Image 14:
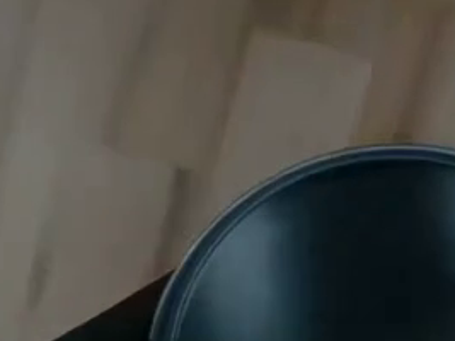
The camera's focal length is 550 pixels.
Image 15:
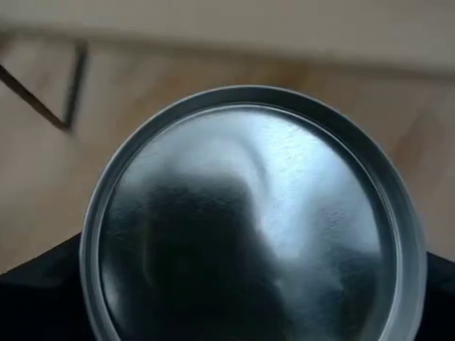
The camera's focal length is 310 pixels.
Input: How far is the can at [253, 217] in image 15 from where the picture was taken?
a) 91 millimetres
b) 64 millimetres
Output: b) 64 millimetres
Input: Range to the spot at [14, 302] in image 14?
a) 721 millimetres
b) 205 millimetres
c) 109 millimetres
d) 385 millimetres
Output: b) 205 millimetres
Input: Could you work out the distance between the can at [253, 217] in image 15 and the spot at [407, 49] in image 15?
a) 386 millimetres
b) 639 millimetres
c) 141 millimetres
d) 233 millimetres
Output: c) 141 millimetres
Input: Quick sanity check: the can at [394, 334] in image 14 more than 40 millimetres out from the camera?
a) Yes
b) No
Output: a) Yes
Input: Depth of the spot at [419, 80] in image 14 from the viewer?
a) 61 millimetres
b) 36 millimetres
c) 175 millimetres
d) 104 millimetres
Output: c) 175 millimetres
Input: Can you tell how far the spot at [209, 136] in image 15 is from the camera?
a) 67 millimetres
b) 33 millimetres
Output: a) 67 millimetres
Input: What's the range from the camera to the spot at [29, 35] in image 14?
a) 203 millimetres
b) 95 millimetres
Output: a) 203 millimetres
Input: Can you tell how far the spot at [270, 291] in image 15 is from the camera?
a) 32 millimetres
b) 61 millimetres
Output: b) 61 millimetres
